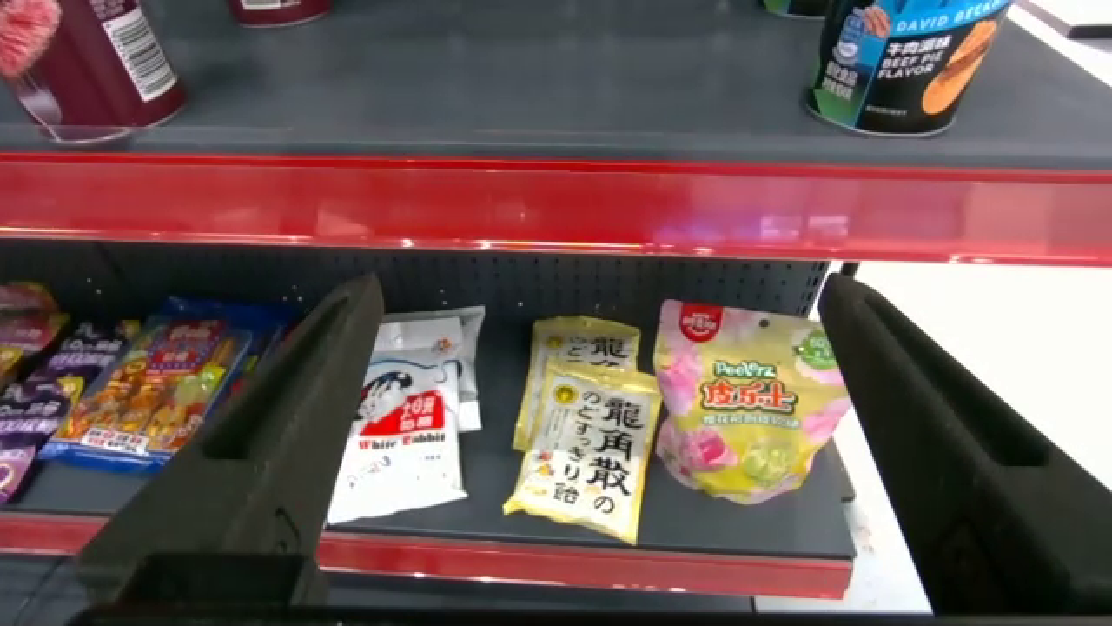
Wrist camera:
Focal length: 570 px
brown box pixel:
Brown box not visible.
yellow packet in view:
Yes.
